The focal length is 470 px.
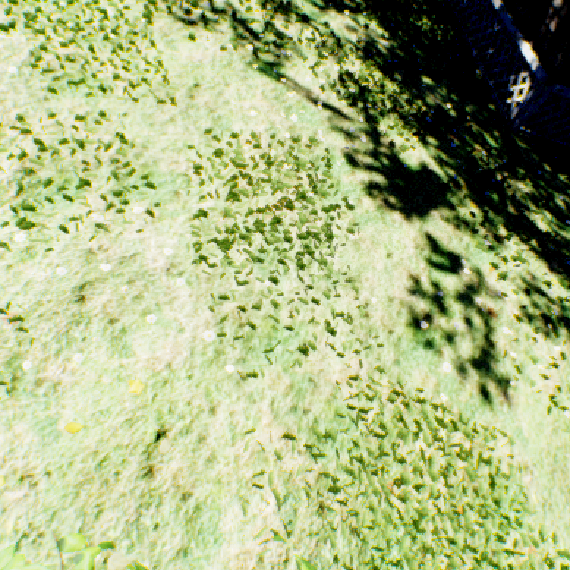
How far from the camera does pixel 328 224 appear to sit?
5.01 metres

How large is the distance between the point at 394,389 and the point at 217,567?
194 cm

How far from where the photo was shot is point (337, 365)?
419cm

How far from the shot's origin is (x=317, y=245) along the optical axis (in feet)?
15.9

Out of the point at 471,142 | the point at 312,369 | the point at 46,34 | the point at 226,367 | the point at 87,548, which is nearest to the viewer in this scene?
the point at 87,548

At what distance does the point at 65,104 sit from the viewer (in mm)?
4708

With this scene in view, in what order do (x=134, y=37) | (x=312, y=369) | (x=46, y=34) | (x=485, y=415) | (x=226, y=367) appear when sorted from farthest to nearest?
(x=134, y=37)
(x=46, y=34)
(x=485, y=415)
(x=312, y=369)
(x=226, y=367)

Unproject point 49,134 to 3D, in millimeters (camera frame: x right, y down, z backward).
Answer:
(-2148, -1403, -4439)

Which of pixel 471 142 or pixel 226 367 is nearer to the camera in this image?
pixel 226 367

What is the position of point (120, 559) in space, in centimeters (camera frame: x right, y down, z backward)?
(-96, 161, -302)

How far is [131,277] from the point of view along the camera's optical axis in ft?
13.1

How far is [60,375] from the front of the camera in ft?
11.3

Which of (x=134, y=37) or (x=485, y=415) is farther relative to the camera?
(x=134, y=37)

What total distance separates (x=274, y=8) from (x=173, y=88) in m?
2.92

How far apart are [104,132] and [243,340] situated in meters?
2.52

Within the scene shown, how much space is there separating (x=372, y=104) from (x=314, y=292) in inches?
143

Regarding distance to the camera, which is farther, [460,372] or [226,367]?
[460,372]

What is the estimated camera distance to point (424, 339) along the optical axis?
4.68m

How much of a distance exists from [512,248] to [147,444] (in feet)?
16.4

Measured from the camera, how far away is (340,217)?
5.11m

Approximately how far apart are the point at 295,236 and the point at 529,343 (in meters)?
2.94

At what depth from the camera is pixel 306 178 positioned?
17.5 feet

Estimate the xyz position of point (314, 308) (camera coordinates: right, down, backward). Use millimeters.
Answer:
(291, 208, -4431)
